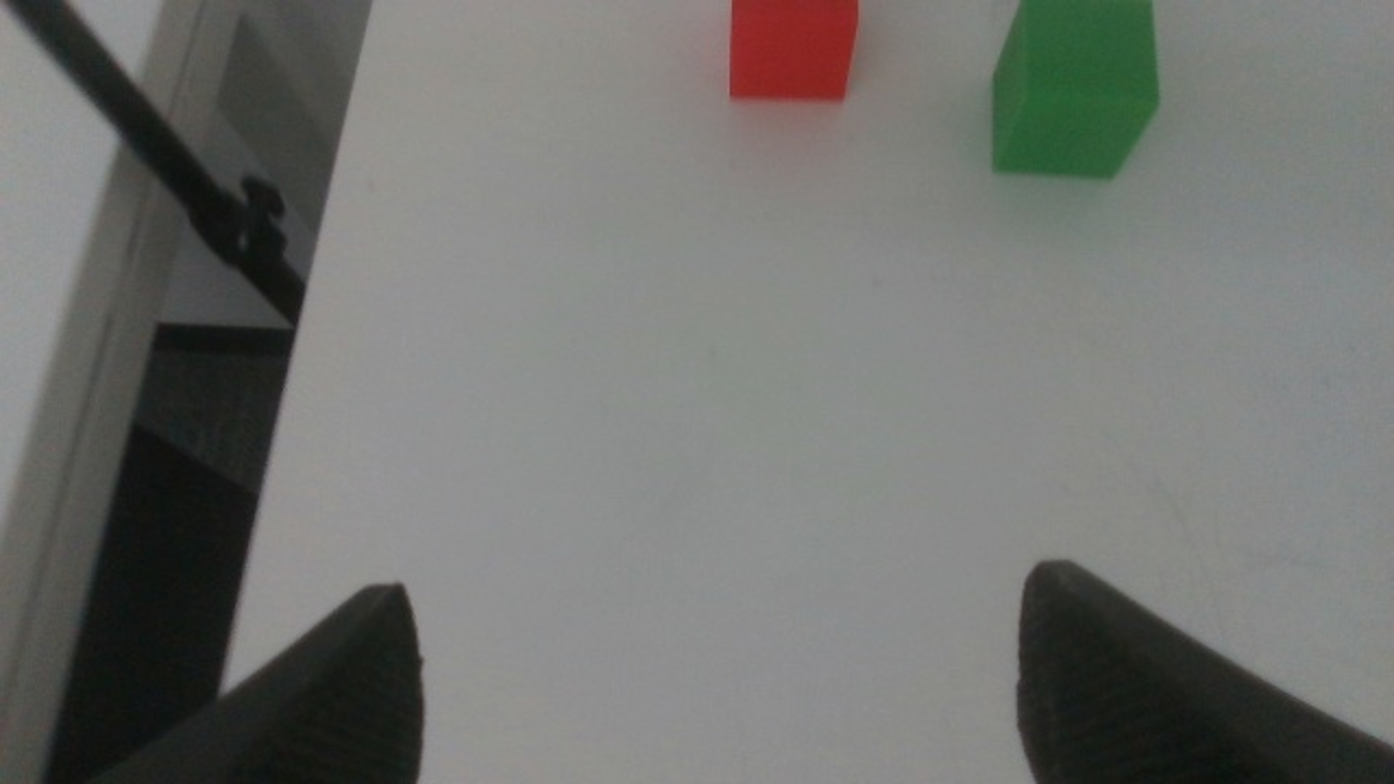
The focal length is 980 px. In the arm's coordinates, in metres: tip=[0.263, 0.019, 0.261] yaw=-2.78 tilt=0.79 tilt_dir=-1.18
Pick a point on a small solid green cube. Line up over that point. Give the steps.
Small solid green cube: pixel (1072, 86)
Where the gripper would land: (753, 751)
Offset right in the picture ≈ 0.132 m
Offset up in the picture ≈ 0.226 m
Picture right, in the arm's axes = (cos(yaw), sin(yaw)) = (cos(-2.78), sin(-2.78)) = (-0.935, -0.354)
Picture up, in the arm's axes = (-sin(yaw), cos(yaw)) = (0.354, -0.935)
Move = offset right × picture right + offset up × picture up = 0.132 × (-0.935, -0.354) + 0.226 × (0.354, -0.935) = (-0.043, -0.258) m
New position = tip + move = (0.263, 0.019) + (-0.043, -0.258) = (0.220, -0.239) m
Distance to move = √((-0.043)² + (-0.258)²) = 0.262 m
Already lined up (within 0.02 m)? 0.262 ≥ 0.02, so no
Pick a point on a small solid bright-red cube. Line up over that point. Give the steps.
Small solid bright-red cube: pixel (793, 46)
Where the gripper would land: (753, 751)
Offset right in the picture ≈ 0.032 m
Offset up in the picture ≈ 0.270 m
Picture right, in the arm's axes = (cos(yaw), sin(yaw)) = (cos(-2.78), sin(-2.78)) = (-0.935, -0.354)
Picture up, in the arm's axes = (-sin(yaw), cos(yaw)) = (0.354, -0.935)
Move = offset right × picture right + offset up × picture up = 0.032 × (-0.935, -0.354) + 0.270 × (0.354, -0.935) = (0.066, -0.264) m
New position = tip + move = (0.263, 0.019) + (0.066, -0.264) = (0.329, -0.245) m
Distance to move = √(0.066² + (-0.264)²) = 0.272 m
Already lined up (within 0.02 m)? 0.272 ≥ 0.02, so no
